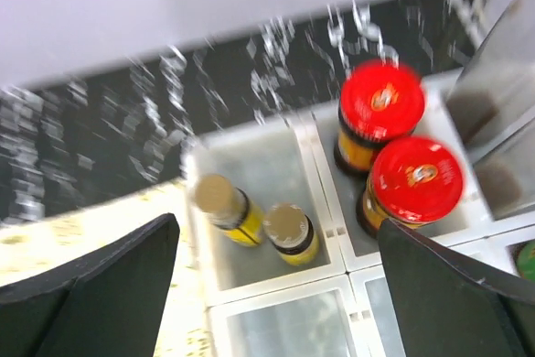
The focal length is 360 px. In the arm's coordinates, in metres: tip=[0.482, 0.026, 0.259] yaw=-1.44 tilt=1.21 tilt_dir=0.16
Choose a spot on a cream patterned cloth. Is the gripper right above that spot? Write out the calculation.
Cream patterned cloth: at (26, 250)
Where the gripper would land: (297, 268)
Error right in the image: about -0.297 m
Error up in the image: about 0.029 m
Image right, in the arm's axes = (cos(yaw), sin(yaw)) = (cos(-1.44), sin(-1.44)) = (0.130, -0.991)
Image up, in the arm's axes = (-sin(yaw), cos(yaw)) = (0.991, 0.130)
Move = error right * image right + error up * image up = -0.297 * (0.130, -0.991) + 0.029 * (0.991, 0.130) = (-0.010, 0.298) m
Goal = tip + move = (0.482, 0.026) + (-0.010, 0.298) = (0.472, 0.324) m
Length of the move = sqrt((-0.010)^2 + 0.298^2) = 0.298 m
Lined up (within 0.02 m)? 0.298 >= 0.02, so no
